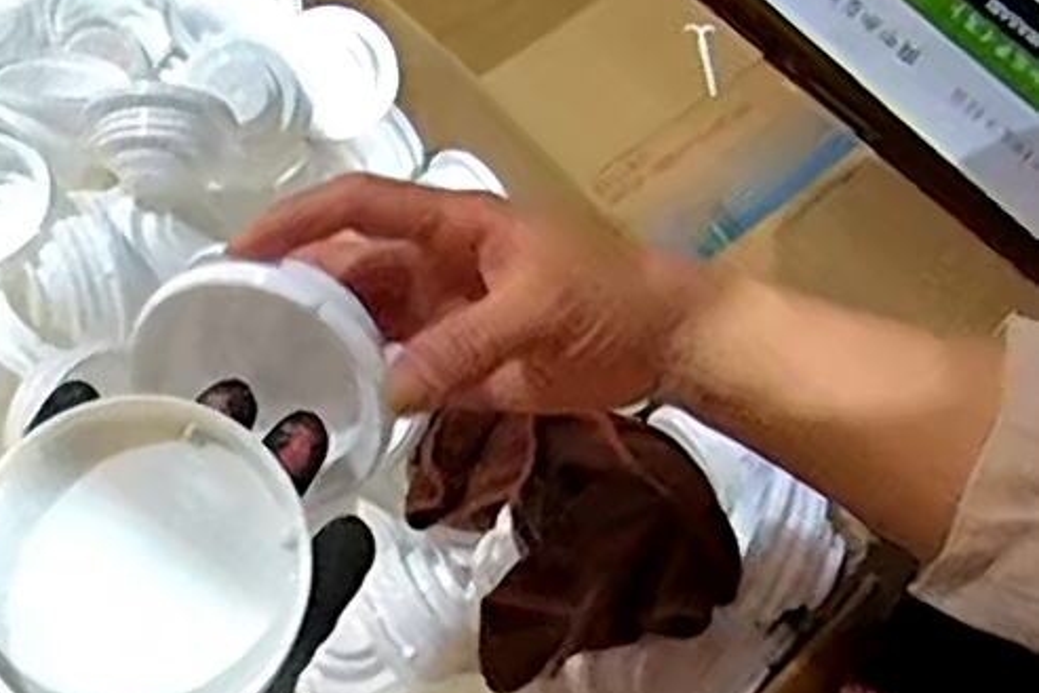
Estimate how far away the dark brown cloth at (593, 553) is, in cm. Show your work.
Opposite edges: (408, 524), (730, 524)
Physical size ~ 14.6 cm
Size in pixels = 730 - 408 = 322 px
Focal length ~ 1220 px
Depth = focal length * physical size / size in pixels = 1220 * 14.6 / 322 = 55.3 cm
